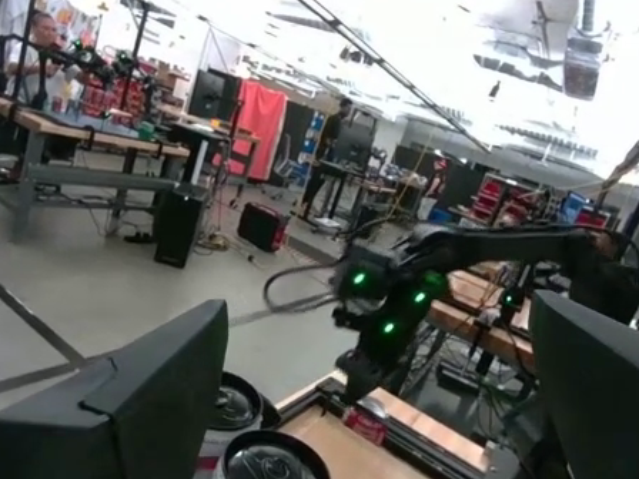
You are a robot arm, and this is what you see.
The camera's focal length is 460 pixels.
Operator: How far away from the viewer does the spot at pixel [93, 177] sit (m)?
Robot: 3.43 m
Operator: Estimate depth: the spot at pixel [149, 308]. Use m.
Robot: 2.80 m
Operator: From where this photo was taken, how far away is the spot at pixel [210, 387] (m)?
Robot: 0.09 m
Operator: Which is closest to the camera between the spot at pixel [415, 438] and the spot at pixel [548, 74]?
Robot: The spot at pixel [415, 438]
